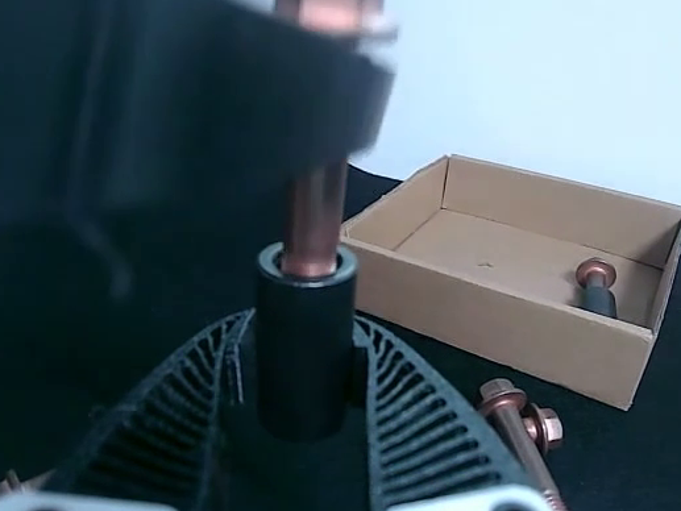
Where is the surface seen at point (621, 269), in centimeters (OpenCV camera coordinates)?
(16.8, 0.8, 36.0)

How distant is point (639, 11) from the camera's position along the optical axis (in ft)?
1.159

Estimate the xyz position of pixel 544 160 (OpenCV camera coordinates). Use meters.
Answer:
(0.143, -0.067, 0.416)

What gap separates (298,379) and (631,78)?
348mm

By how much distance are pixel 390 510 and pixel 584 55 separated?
0.371 metres

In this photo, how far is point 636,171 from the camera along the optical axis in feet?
1.280

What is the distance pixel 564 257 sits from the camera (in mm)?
370

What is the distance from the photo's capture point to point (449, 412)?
9.6 cm

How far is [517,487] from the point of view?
8.0 centimetres

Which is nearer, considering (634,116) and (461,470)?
(461,470)

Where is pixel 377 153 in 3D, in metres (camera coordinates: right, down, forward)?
(0.030, -0.083, 0.479)

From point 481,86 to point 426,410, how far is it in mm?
362

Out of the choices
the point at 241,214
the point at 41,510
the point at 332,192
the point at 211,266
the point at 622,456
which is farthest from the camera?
the point at 241,214

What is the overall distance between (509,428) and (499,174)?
21.3 cm

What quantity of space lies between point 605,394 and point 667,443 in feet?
0.095

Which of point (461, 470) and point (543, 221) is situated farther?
point (543, 221)

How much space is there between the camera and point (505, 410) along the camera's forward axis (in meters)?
0.228

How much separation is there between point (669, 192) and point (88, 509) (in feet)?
1.321

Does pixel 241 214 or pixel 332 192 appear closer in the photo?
pixel 332 192

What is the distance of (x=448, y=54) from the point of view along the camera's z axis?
16.53 inches

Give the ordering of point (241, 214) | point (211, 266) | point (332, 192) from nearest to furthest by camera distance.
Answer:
point (332, 192)
point (211, 266)
point (241, 214)

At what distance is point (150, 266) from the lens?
356mm

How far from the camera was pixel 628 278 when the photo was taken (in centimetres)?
35.3
